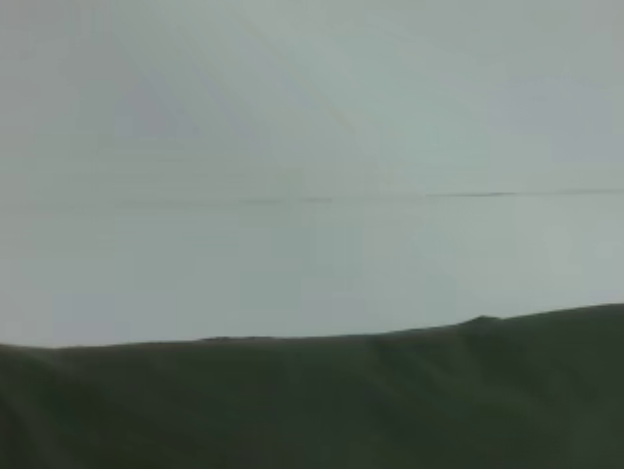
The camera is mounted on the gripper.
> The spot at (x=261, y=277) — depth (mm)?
427 mm
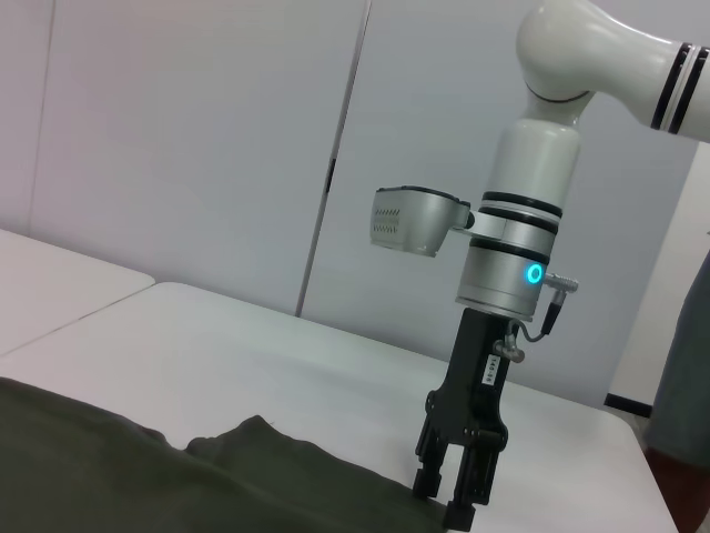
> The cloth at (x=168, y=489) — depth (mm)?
440 mm
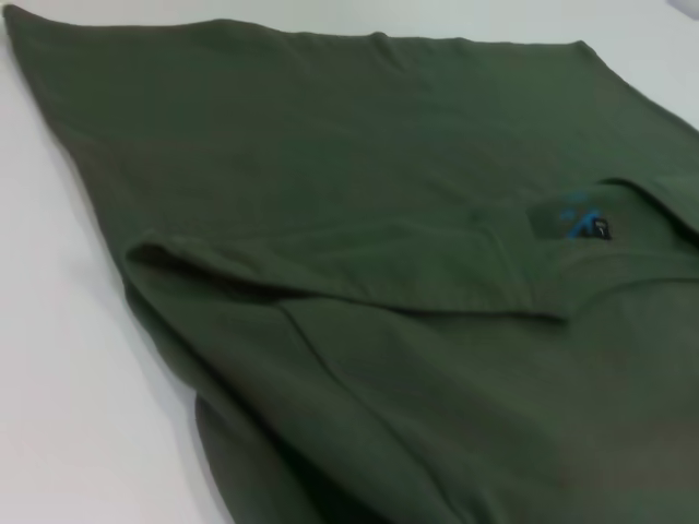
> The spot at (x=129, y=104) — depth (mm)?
365 mm
